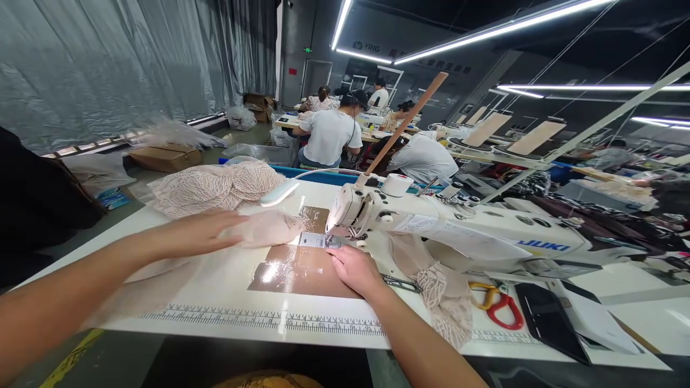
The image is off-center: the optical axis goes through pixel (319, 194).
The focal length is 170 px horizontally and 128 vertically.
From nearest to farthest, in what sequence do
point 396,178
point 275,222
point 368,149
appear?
1. point 396,178
2. point 275,222
3. point 368,149

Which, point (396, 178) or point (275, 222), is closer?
point (396, 178)

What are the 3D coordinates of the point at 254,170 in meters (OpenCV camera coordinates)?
(-0.179, -0.088, 0.462)

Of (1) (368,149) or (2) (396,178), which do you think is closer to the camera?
(2) (396,178)

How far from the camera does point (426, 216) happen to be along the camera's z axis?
260mm

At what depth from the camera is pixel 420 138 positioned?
1.359 metres

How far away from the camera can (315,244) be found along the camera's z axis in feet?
1.302

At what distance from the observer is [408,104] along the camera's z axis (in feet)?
6.105

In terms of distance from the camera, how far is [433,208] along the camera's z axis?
0.264 metres

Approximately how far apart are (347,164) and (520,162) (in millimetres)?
1720

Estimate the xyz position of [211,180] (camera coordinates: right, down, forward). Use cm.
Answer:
(-26.0, -4.3, 40.3)

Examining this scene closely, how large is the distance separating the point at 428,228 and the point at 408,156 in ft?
4.336

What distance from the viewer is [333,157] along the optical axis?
1.187 metres

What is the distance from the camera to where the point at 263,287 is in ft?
0.974

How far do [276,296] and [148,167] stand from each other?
6.552ft

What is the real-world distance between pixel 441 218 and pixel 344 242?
226 millimetres

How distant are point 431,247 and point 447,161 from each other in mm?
1337

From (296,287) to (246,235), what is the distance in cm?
17.5

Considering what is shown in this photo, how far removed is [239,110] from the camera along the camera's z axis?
2.646 metres

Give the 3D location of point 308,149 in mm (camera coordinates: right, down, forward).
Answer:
(-80, -426, 1214)

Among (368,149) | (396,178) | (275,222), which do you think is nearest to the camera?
(396,178)

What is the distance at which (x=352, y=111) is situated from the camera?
3.650 feet
